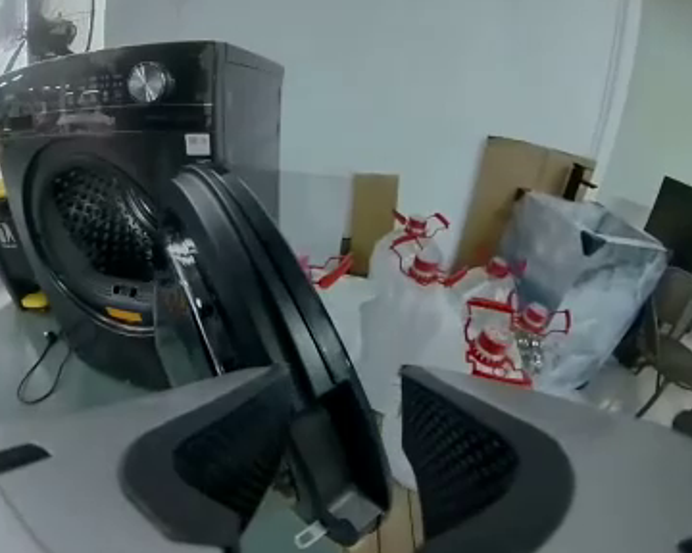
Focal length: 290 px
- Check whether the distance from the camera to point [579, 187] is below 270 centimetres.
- yes
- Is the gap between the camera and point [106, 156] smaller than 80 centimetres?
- yes
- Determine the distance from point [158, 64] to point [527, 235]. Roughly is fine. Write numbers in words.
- one hundred thirty-five centimetres
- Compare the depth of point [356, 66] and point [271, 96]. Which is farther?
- point [356, 66]
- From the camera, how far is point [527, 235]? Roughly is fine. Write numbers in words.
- one hundred thirteen centimetres
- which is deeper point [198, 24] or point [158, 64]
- point [198, 24]
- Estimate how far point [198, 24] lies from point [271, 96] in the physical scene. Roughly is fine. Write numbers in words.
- sixty-nine centimetres
